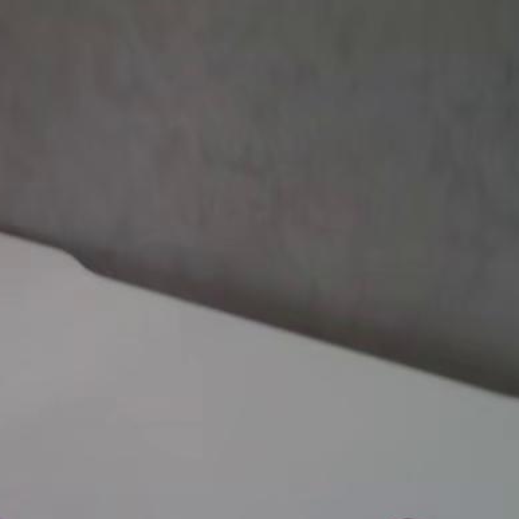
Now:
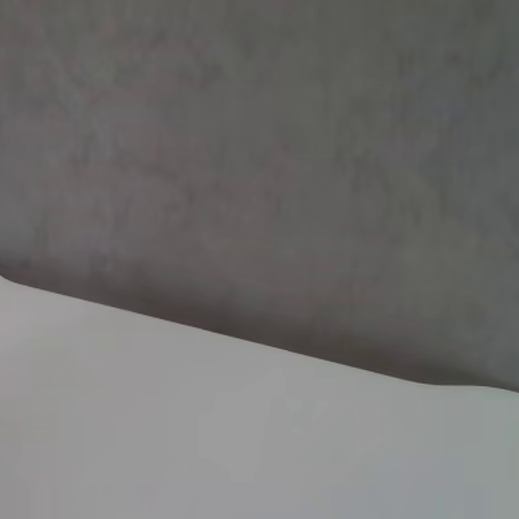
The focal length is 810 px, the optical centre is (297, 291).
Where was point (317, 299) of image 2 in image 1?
[405, 303]
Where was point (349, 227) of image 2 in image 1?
[443, 233]
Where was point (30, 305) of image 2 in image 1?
[116, 300]
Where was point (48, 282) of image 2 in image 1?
[130, 273]
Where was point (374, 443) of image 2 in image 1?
[475, 463]
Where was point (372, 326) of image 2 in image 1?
[461, 332]
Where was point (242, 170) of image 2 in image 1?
[333, 172]
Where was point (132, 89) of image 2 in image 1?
[221, 85]
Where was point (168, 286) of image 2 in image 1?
[251, 282]
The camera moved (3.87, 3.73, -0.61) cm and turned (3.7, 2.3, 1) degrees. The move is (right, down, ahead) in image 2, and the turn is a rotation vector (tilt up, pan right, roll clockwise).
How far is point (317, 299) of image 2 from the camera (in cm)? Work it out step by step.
In image 1: (405, 303)
Lens distortion: small
With the camera's turn undone = (405, 303) rotated by (-3.7, -2.3, -1) degrees = (373, 354)
Disparity in x = 373 - 317 = 56 px
Pixels from centre = 373 - 297 = 76 px
Depth = (focal length · move right - pixels from centre · move ahead) / disparity = (810 · 3.87 - 76 · (-0.61)) / 56 = (3134.7 - (-46.36)) / 56 = 3181.06 / 56 = 56.8 cm
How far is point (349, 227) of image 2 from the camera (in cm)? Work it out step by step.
In image 1: (443, 233)
Lens distortion: small
With the camera's turn undone = (443, 233) rotated by (-3.7, -2.3, -1) degrees = (409, 283)
Disparity in x = 409 - 349 = 60 px
Pixels from centre = 409 - 297 = 112 px
Depth = (focal length · move right - pixels from centre · move ahead) / disparity = (810 · 3.87 - 112 · (-0.61)) / 60 = (3134.7 - (-68.32)) / 60 = 3203.02 / 60 = 53.4 cm
